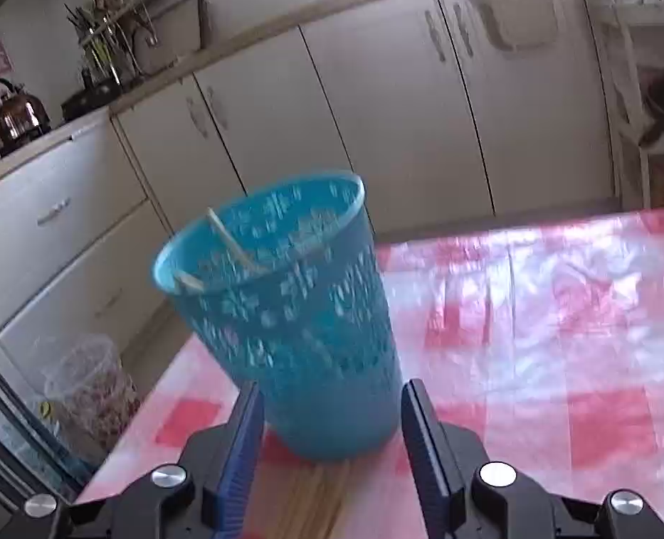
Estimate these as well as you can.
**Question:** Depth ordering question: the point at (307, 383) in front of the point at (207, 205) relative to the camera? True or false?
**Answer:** True.

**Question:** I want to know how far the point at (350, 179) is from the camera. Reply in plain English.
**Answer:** Its depth is about 25.6 cm.

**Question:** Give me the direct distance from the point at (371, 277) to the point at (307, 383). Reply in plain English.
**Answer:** Looks like 6.7 cm.

